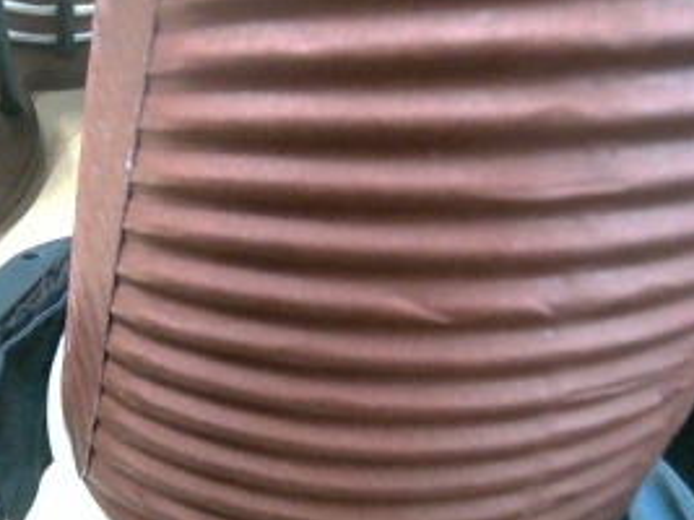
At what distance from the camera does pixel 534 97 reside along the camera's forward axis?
0.133 feet

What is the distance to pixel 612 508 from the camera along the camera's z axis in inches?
2.58

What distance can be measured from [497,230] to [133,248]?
0.031 meters

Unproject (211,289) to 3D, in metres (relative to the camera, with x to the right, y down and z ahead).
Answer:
(-0.012, 0.003, 0.047)

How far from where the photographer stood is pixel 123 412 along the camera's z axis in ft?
0.180

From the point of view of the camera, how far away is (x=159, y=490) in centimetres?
5.6

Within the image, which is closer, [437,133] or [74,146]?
[437,133]

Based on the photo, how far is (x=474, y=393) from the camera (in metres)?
0.049

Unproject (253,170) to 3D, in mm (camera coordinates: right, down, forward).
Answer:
(-7, -7, 44)

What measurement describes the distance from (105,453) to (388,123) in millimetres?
45

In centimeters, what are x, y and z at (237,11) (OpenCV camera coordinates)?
(-0.8, -1.8, 4.1)

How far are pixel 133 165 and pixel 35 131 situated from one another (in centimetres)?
18.1

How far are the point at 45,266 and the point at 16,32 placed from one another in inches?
6.91

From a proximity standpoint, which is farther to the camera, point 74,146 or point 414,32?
point 74,146

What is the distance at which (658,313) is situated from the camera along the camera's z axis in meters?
0.051

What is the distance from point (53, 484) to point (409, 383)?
14.5 centimetres

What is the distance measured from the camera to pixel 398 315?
0.046 metres

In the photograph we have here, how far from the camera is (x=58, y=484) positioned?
0.151 m

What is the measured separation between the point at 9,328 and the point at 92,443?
21mm

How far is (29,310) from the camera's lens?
7.2 cm
